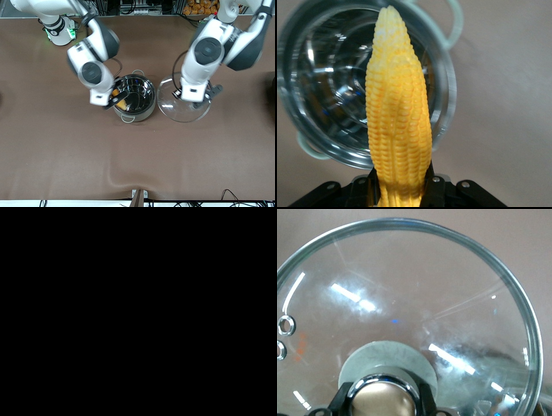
the point at (495, 237)/the point at (341, 356) closer to camera	The point at (341, 356).
the lid at (386, 298) depth estimate	197 mm.
farther from lens, the point at (497, 230) or the point at (527, 347)	The point at (497, 230).
the point at (517, 307) distance from viewpoint	175 mm.
Euclidean the point at (517, 307)–the point at (497, 230)	284 mm.
the point at (332, 223) vs the point at (399, 356) closest	The point at (399, 356).
the point at (399, 356) to the lid at (386, 298) straight line	66 mm.
